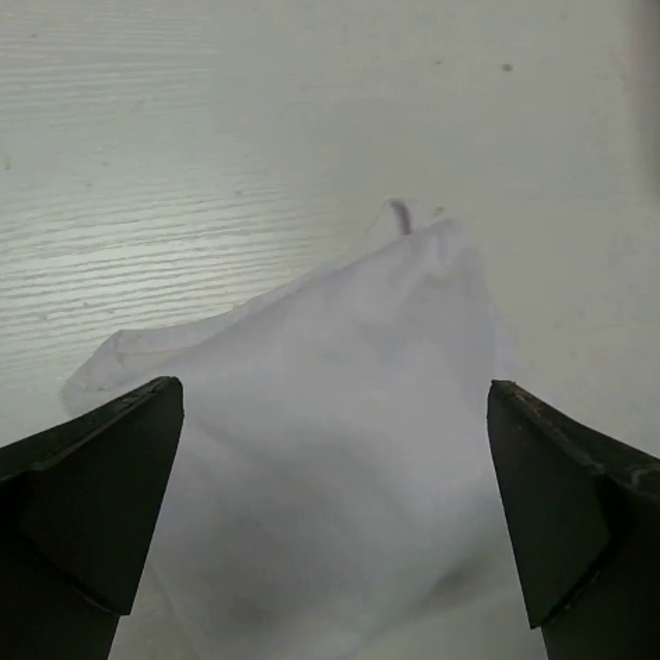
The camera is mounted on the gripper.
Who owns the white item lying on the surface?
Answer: I can't tell from the photo who owns it.
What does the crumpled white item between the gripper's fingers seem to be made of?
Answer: Soft fabric
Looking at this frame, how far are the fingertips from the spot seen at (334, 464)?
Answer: The gap is 0.164 meters.
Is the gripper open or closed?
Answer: The gripper is open, with a wide gap between its two dark fingers.
